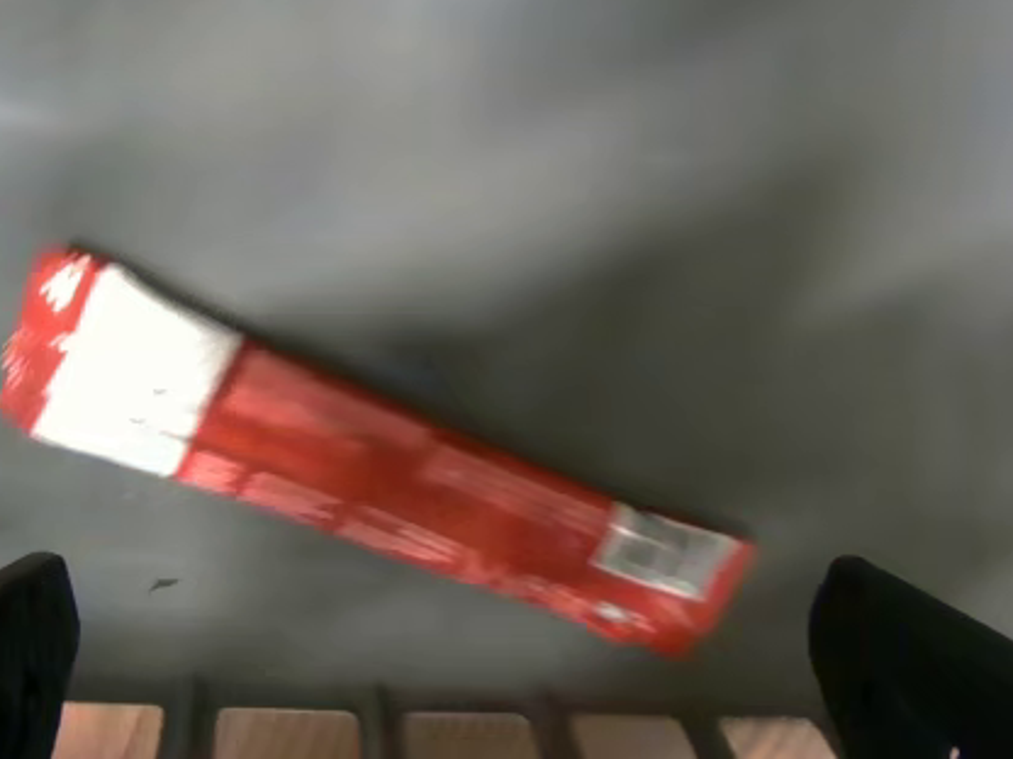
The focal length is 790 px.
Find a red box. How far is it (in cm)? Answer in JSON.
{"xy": [142, 385], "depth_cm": 14.2}
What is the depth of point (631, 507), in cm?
16.7
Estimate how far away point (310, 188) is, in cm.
13.8
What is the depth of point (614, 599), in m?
0.172
